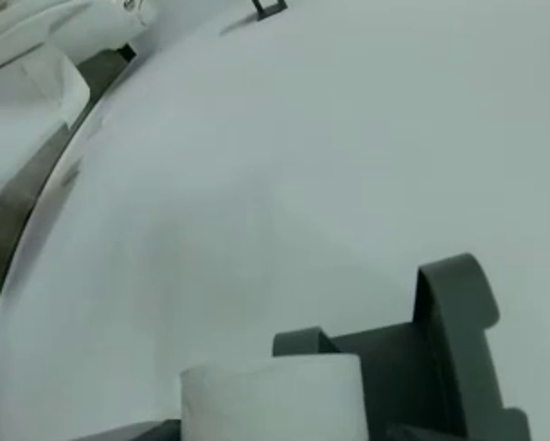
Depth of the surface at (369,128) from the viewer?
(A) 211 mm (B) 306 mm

(B) 306 mm

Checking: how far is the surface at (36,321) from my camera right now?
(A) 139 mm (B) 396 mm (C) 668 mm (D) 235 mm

(B) 396 mm

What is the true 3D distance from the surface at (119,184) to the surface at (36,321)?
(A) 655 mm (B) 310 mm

(B) 310 mm

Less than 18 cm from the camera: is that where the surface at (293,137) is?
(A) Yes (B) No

(B) No

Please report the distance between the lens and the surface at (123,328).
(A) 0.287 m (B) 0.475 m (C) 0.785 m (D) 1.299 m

(A) 0.287 m

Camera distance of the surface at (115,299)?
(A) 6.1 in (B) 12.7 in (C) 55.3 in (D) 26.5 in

(B) 12.7 in

